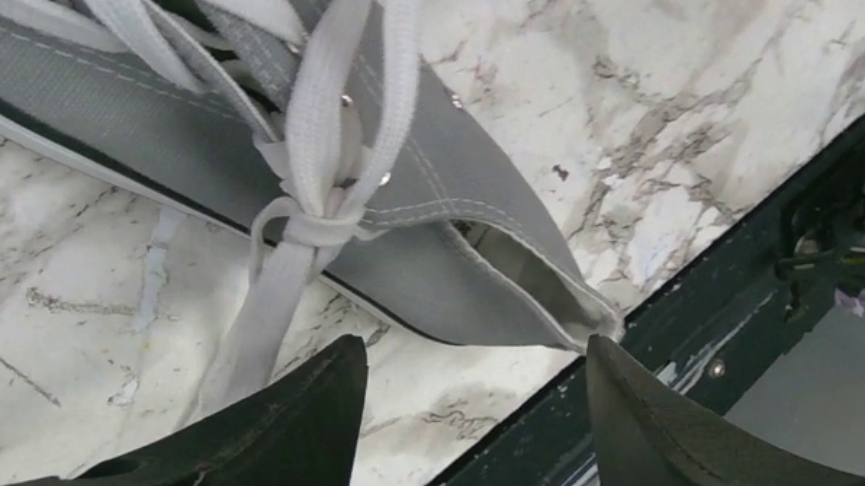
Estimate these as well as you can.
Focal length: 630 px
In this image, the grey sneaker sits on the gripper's left.
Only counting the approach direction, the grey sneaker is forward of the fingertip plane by 0.033 m.
